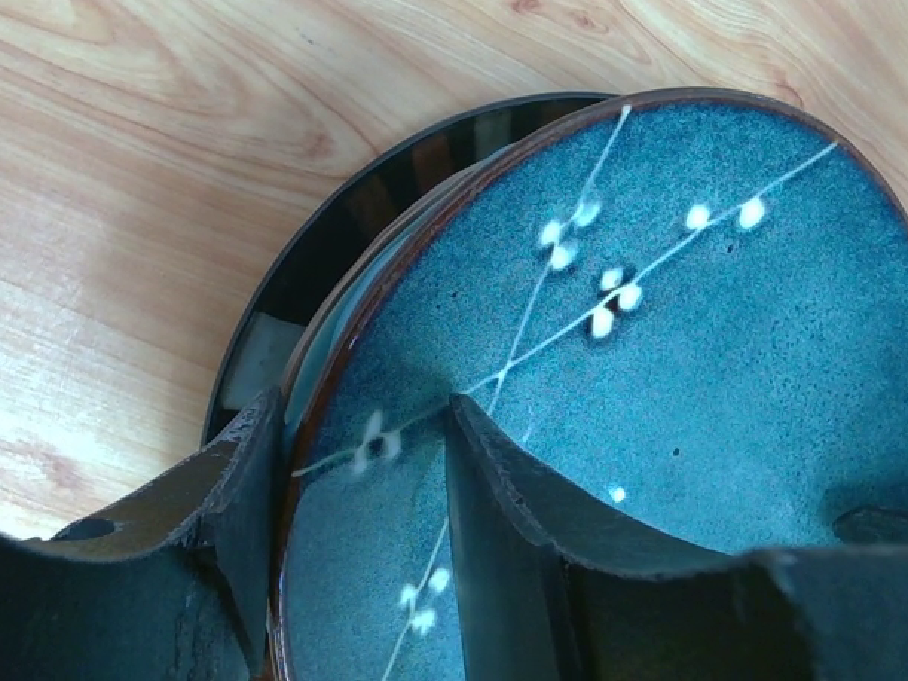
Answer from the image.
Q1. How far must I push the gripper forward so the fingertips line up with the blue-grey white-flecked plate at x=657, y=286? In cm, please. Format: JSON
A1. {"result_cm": 3.2}

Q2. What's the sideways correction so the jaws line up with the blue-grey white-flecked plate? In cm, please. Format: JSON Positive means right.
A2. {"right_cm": 7.4}

